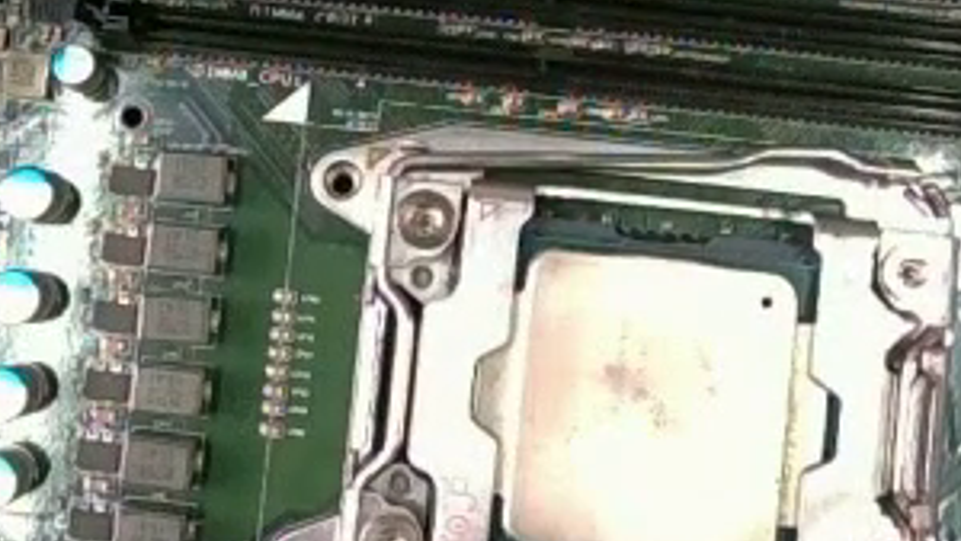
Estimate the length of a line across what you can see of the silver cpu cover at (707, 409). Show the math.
Physical size ≈ 8.2 cm
Opposite edges: (356, 384), (940, 427)
Apparent size = √((940 − 356)² + (427 − 384)²) = 586 px
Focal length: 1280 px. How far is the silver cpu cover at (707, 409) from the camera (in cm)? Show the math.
Depth = focal length × physical size ÷ apparent size = 1280 × 8.2 ÷ 586 = 17.9 cm
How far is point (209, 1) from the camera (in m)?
0.190
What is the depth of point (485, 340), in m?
0.179
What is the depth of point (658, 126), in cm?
18.7
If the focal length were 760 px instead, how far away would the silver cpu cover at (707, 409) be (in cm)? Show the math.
Depth = focal length × physical size ÷ apparent size = 760 × 8.2 ÷ 586 = 10.6 cm
